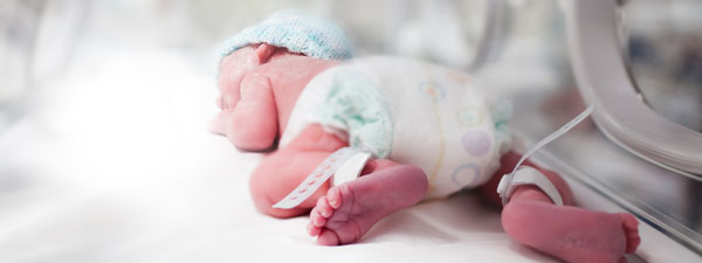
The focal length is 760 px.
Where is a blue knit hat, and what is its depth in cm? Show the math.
Position in the image: (295, 36)
Opposite edges: (225, 41), (348, 39)
Span in the image = √((348 − 225)² + (41 − 39)²) = 123 px
Physical span ≈ 9.4 cm
Distance from the camera = focal length × physical span / span in the image = 760 × 9.4 / 123 = 58.1 cm
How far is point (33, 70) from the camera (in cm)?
57.7
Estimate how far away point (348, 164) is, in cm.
63.2
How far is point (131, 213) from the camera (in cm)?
56.8
